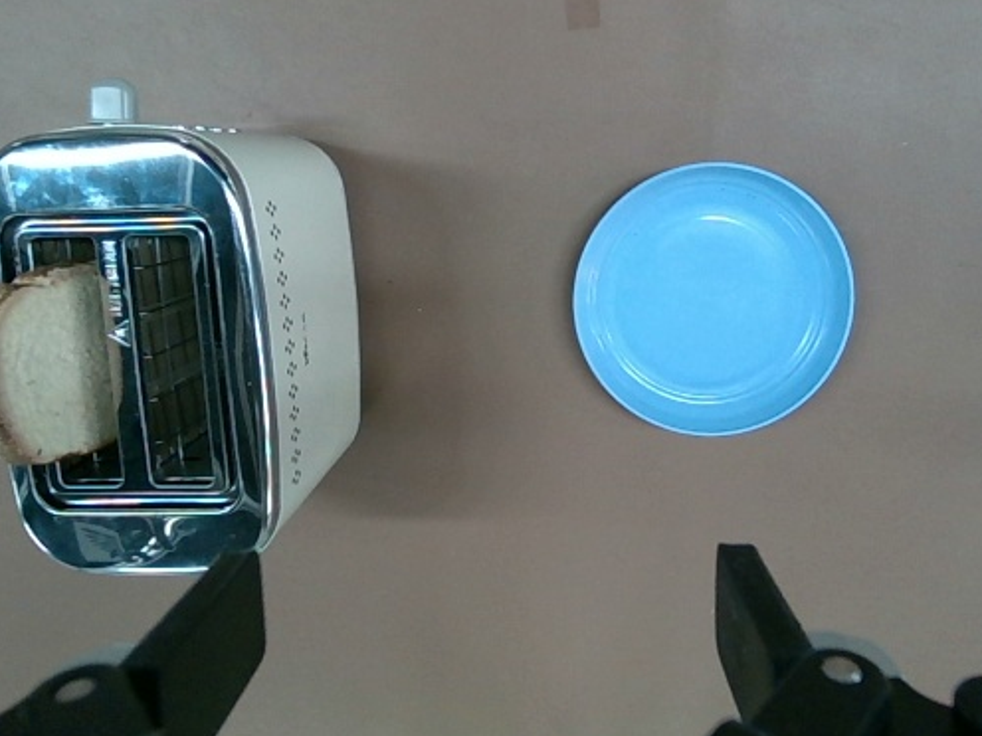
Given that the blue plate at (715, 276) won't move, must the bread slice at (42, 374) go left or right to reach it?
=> Right.
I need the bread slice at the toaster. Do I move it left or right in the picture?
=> Right.
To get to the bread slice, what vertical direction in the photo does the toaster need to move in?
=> Down.
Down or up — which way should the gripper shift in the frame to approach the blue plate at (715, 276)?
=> Up.
